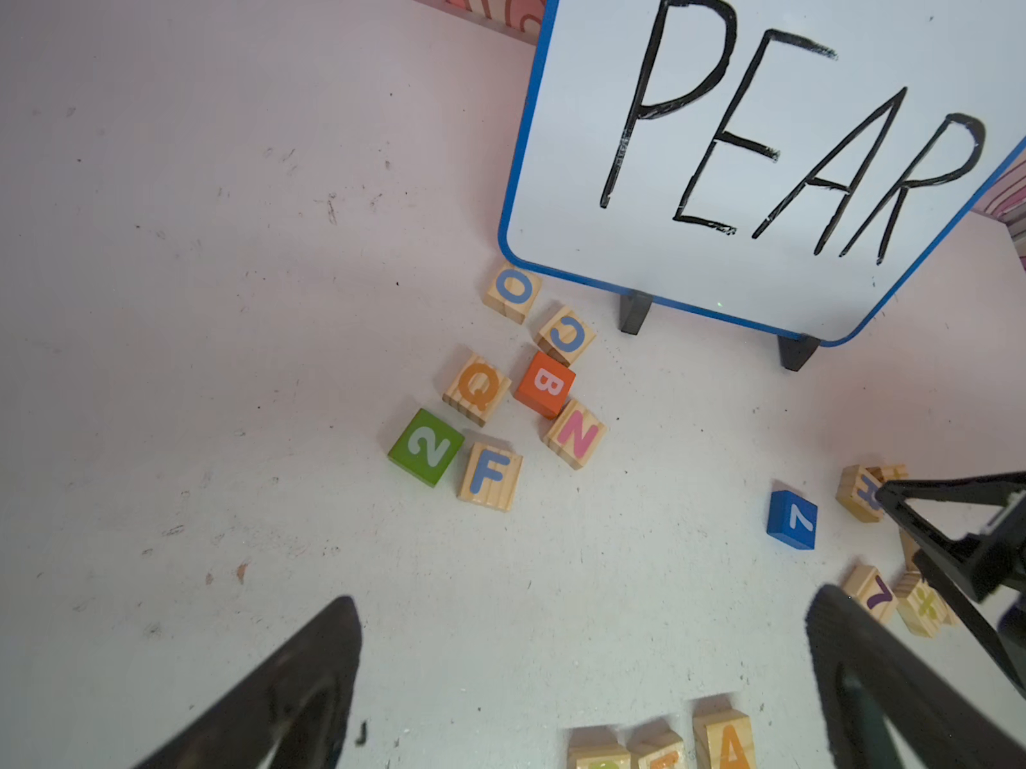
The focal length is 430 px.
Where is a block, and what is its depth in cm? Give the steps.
Position in the image: (430, 441)
Endpoints: (403, 431), (450, 463)
Size in pixels = √((450 − 403)² + (463 − 431)²) = 57 px
Real size ≈ 3.0 cm
Distance from the camera = focal length × real size ÷ size in pixels = 430 × 3.0 ÷ 57 = 22.6 cm
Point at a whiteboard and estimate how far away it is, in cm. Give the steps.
Position in the image: (759, 150)
Endpoints: (511, 172), (1000, 172)
Size in pixels = 1000 − 511 = 489 px
Real size ≈ 31.2 cm
Distance from the camera = focal length × real size ÷ size in pixels = 430 × 31.2 ÷ 489 = 27.4 cm
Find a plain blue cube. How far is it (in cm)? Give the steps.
Position in the image: (793, 514)
Endpoints: (769, 516), (816, 522)
Size in pixels = √((816 − 769)² + (522 − 516)²) = 47 px
Real size ≈ 3.4 cm
Distance from the camera = focal length × real size ÷ size in pixels = 430 × 3.4 ÷ 47 = 31.1 cm
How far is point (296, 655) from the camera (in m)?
0.076
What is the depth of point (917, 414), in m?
0.406
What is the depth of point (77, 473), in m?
0.196
